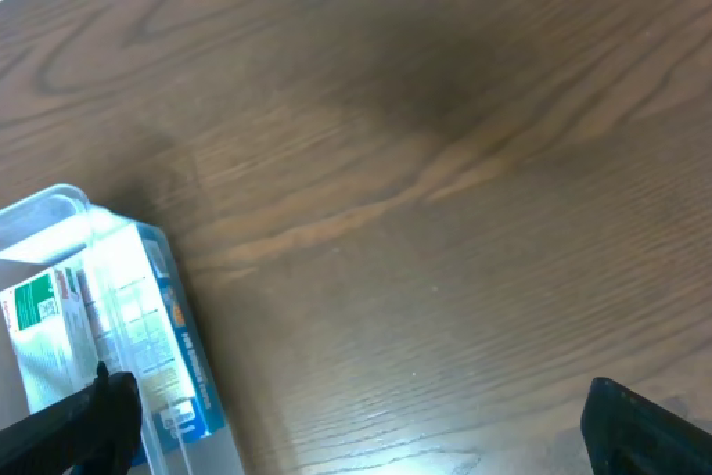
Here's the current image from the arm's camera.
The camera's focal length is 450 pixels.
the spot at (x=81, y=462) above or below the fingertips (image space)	Below
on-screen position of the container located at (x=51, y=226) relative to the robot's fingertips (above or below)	Above
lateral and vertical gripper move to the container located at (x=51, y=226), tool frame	Left: 210 mm and down: 41 mm
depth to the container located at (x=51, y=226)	302 mm
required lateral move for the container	Left
